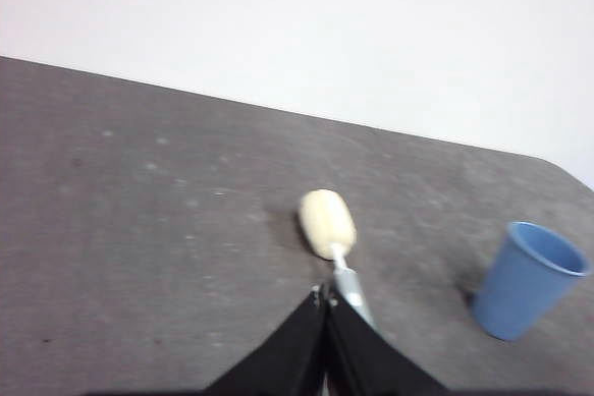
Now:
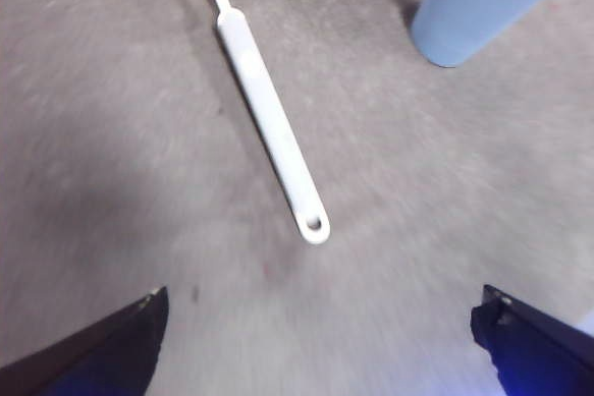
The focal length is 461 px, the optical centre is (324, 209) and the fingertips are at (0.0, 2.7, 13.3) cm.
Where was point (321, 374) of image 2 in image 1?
out of view
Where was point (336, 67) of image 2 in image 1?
[413, 320]
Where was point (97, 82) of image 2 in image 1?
[252, 293]
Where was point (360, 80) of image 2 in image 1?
[432, 332]
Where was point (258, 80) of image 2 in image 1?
[360, 308]
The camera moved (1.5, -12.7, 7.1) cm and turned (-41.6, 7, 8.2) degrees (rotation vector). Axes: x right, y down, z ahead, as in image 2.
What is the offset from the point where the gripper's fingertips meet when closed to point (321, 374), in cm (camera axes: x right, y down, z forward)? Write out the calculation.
In image 1: out of view, so can't triangulate
Depth by eye ≈ 26.7 cm
Right of the camera = (x - centre x) * depth / focal length = (321 - 324) * 26.7 / 461 = -0.2 cm
Down from the camera = (y - centre y) * depth / focal length = (374 - 209) * 26.7 / 461 = 9.6 cm
From the fingertips = (right, down, depth) - fingertips = (-0.2, 9.6, 26.7) - (0.0, 2.7, 13.3) = (-0.2, 6.9, 13.4) cm
Between the fingers? no
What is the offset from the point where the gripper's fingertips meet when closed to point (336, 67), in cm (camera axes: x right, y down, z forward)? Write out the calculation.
In image 1: (413, 320)
Lens distortion: small
Corrected for the turn = (413, 320) rotated by (41.6, -7, -8.2) degrees = (349, -47)
Disparity in y = -47 - 67 = -114 px
Pixels from centre = -47 - 209 = -256 px
Depth = (focal length * move down - pixels from centre * move ahead) / disparity = (461 * (-12.7) - (-256) * 7.1) / (-114) = (-5854.7 - (-1817.6)) / (-114) = -4037.1 / (-114) = 35.4 cm
Right of the camera = (x - centre x) * depth / focal length = (336 - 324) * 35.4 / 461 = 0.9 cm
Down from the camera = (y - centre y) * depth / focal length = (67 - 209) * 35.4 / 461 = -10.9 cm
From the fingertips = (right, down, depth) - fingertips = (0.9, -10.9, 35.4) - (0.0, 2.7, 13.3) = (0.9, -13.6, 22.1) cm
Between the fingers? no
